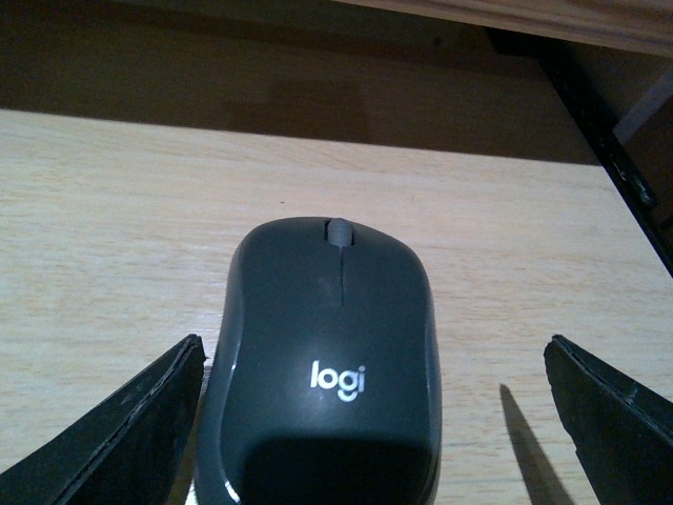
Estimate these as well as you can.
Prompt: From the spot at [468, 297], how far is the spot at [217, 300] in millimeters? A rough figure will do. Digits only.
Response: 89

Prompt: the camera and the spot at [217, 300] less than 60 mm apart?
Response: No.

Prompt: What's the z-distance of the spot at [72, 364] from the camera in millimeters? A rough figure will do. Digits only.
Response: 118

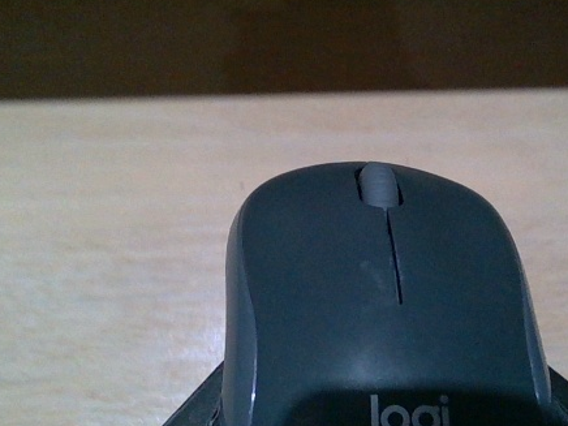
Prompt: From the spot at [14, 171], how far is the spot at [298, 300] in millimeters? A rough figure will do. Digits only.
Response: 131

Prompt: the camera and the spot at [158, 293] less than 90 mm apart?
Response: No.

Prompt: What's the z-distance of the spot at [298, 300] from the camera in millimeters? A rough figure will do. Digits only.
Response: 84

